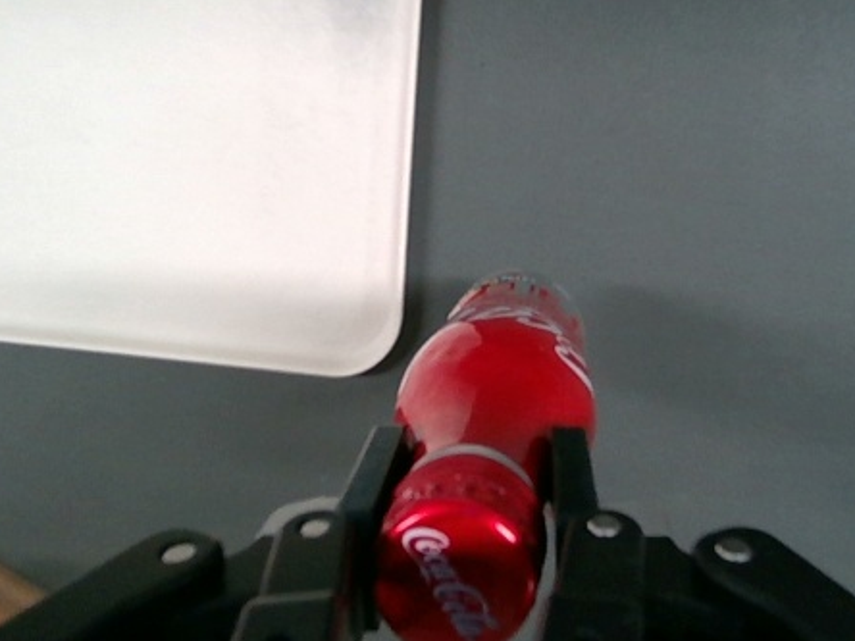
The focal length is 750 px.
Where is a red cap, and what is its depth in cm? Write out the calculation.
Position in the image: (461, 541)
Opposite edges: (381, 540), (538, 569)
Apparent span = sqrt((538 - 381)^2 + (569 - 540)^2) = 160 px
True span: about 2.5 cm
Distance = focal length * true span / apparent span = 750 * 2.5 / 160 = 11.7 cm
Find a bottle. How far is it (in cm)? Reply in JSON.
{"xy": [499, 376], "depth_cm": 16.1}
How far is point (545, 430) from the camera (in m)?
0.153
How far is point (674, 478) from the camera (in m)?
0.382
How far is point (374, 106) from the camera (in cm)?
37.8
